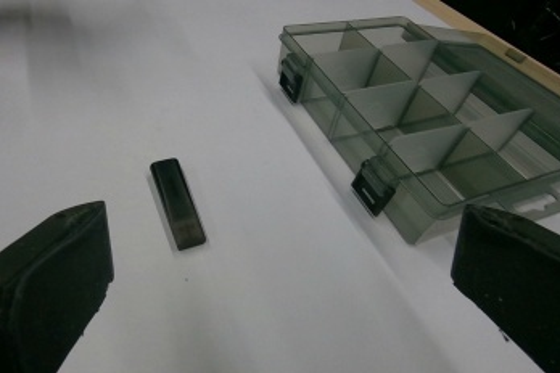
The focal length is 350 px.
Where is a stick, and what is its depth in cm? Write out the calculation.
Location: (177, 203)
Opposite edges: (165, 207), (191, 198)
Size in the image = sqrt((191 - 165)**2 + (207 - 198)**2) = 28 px
Actual size ~ 1.6 cm
Distance = focal length * actual size / size in the image = 350 * 1.6 / 28 = 20.0 cm
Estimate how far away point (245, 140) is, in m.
0.254
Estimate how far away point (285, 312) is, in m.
0.175
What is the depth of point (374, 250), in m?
0.204
